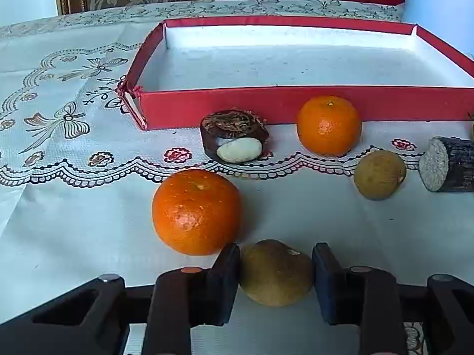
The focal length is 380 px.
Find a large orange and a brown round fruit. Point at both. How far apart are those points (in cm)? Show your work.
Large orange: pixel (196, 211), depth ≈ 15.9 cm
Brown round fruit: pixel (276, 272), depth ≈ 13.3 cm
Offset in the image plane ≈ 3.9 cm
Depth offset = 15.9 - 13.3 = 2.6 cm
Distance = sqrt(offset in the image plane^2 + depth offset^2) = sqrt(3.9^2 + 2.6^2) = 4.7 cm
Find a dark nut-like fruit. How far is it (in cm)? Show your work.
Pixel: (235, 142)
Edge pixels: (202, 140), (267, 132)
Apparent size = sqrt((267 - 202)^2 + (140 - 132)^2) = 65 px
True size ≈ 4.0 cm
Distance = focal length * true size / apparent size = 380 * 4.0 / 65 = 23.4 cm
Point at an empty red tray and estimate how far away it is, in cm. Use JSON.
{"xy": [287, 61], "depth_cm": 37.8}
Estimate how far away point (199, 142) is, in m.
0.25
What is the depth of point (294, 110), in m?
0.26
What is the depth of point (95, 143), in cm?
24.4
